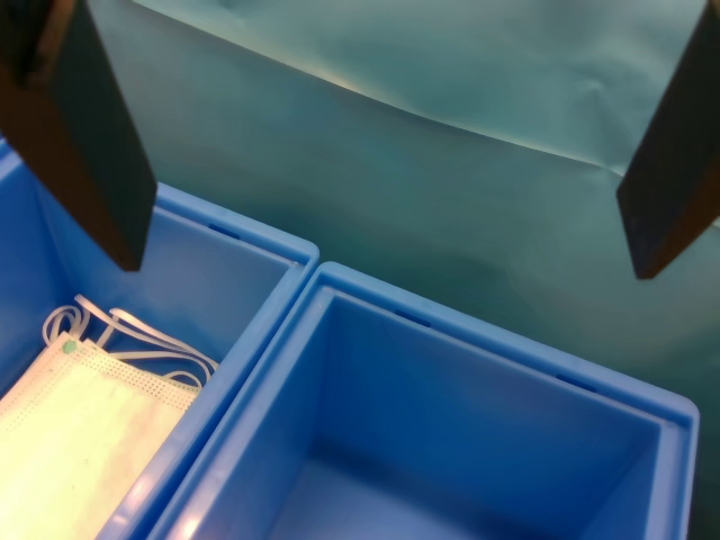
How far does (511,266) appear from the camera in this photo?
42.8 cm

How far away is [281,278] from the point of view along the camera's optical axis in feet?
0.96

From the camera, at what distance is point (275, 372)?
0.817ft

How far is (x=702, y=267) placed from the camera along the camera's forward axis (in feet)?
1.25

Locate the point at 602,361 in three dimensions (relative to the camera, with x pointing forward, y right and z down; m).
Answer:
(0.447, 0.153, 0.060)

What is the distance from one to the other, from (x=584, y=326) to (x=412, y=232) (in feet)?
0.40

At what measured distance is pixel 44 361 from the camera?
357mm

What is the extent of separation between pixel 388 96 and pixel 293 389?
7.38 inches

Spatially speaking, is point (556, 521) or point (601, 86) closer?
point (556, 521)

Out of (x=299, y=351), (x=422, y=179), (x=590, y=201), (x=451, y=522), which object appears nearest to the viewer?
(x=299, y=351)

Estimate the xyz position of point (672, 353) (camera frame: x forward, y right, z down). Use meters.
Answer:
(0.422, 0.186, 0.052)

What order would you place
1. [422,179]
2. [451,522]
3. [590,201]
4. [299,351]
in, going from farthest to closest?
1. [422,179]
2. [590,201]
3. [451,522]
4. [299,351]

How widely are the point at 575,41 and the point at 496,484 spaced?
8.25 inches

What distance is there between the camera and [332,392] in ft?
1.06

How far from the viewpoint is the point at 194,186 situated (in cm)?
49.0

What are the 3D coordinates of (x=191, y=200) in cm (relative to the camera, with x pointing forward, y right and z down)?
(29.4, -7.2, -2.9)

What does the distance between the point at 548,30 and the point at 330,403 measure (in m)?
0.20

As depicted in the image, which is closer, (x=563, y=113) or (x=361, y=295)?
(x=361, y=295)

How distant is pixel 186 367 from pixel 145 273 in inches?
2.52

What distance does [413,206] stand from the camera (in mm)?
427

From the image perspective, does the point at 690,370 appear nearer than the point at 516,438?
No

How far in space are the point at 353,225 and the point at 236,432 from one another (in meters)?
0.24

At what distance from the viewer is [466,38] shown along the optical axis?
347 millimetres
